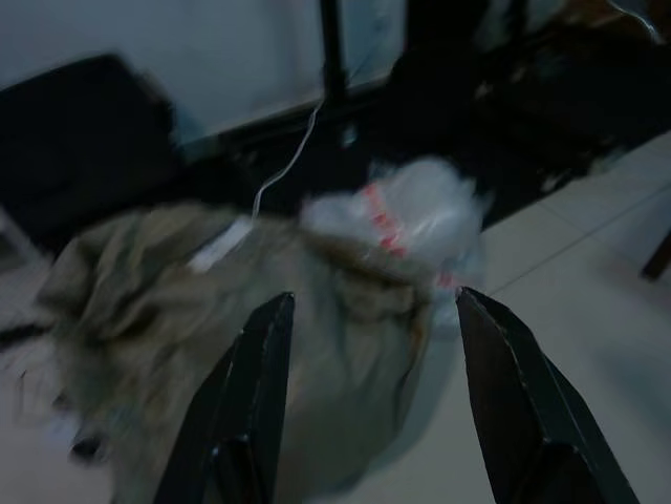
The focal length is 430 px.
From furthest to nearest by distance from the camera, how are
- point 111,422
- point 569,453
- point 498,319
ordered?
point 111,422 → point 498,319 → point 569,453

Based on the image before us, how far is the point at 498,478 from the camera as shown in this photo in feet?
0.28

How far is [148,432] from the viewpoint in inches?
23.01

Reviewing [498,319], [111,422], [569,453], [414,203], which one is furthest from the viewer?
[414,203]

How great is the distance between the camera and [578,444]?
0.219ft

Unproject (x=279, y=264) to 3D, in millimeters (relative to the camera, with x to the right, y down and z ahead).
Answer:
(-90, 18, 640)

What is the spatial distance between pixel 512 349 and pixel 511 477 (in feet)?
0.07

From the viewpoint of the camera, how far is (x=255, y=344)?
0.287 feet

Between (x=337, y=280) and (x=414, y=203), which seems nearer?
(x=337, y=280)

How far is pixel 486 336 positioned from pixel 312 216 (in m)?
0.94

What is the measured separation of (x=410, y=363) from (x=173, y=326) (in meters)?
0.37

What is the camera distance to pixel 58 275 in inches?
23.46

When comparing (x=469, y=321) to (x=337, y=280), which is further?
(x=337, y=280)

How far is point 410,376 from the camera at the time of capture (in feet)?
2.29

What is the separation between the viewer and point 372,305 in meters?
0.69

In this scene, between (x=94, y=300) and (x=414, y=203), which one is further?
(x=414, y=203)

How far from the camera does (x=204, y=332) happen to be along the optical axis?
0.58 metres

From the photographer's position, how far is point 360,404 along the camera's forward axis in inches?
24.23

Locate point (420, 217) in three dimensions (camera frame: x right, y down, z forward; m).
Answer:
(0.174, -0.073, 0.928)

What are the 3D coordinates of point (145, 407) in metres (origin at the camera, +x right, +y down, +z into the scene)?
(-0.255, 0.204, 0.561)

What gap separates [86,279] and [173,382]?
19.7cm

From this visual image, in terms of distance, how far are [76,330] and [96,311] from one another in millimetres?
35

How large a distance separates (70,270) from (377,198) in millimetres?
655
